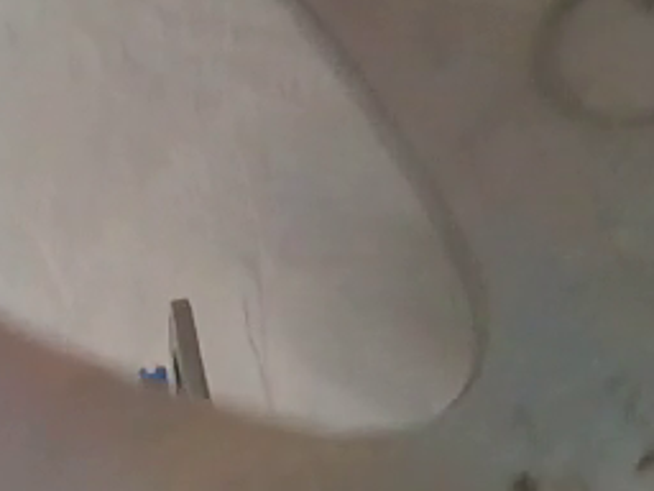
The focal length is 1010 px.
Q: How far away from the viewer does the keys seen at x=182, y=349 sit? Tell me briefly.
A: Somewhere near 13.9 cm.
Q: Give me the range from the camera to point x=430, y=471. Tell me briefly.
A: Looks like 13.3 cm.
Q: Point x=37, y=231 is how far from the camera? Tell me briefly.
A: Close to 14.1 cm.
Q: Judging from the image, how far is the keys seen at x=182, y=349 from point x=448, y=423? Tell me briefly.
A: approx 3.7 cm
Q: Depth estimate for point x=3, y=164, please. Tell me briefly.
A: That's 14.1 cm.
Q: What is the distance between the camera and point x=463, y=459? Tell me briefly.
A: Around 13.2 cm.
